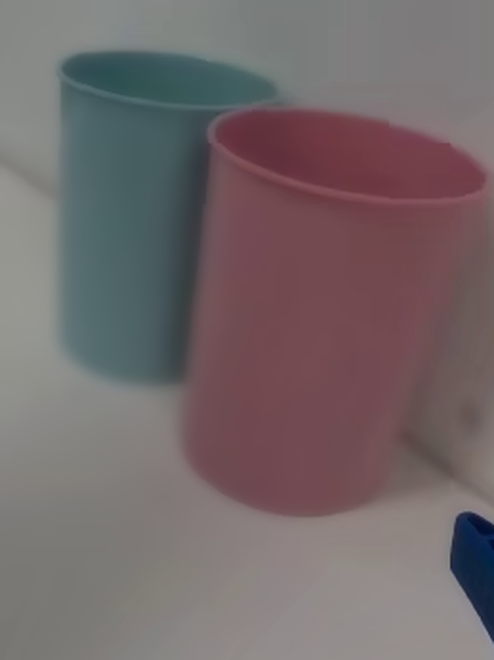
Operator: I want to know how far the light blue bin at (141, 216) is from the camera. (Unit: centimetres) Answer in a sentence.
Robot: The estimated depth of the light blue bin at (141, 216) from the camera is 50.8 cm.
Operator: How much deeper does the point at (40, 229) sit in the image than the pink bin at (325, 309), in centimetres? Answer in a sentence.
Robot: Behind the pink bin at (325, 309), at a greater camera distance, sits the point at (40, 229), by 38.2 cm.
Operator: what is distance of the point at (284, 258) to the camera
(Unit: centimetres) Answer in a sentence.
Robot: Along the camera's viewing axis, the point at (284, 258) is 40.2 cm out.
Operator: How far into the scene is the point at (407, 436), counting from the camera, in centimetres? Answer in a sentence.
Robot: By my estimate, the point at (407, 436) is 58.0 cm from the camera.
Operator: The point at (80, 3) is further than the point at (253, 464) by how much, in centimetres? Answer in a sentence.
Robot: The distance from the camera to the point at (80, 3) exceeds that to the point at (253, 464) by 27.5 cm.
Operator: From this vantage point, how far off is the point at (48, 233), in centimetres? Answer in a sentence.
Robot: From where the picture was taken, the point at (48, 233) is about 78.6 cm away.
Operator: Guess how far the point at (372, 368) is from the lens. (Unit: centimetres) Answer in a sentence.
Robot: From the viewpoint of this photo, the point at (372, 368) is 43.6 cm away.
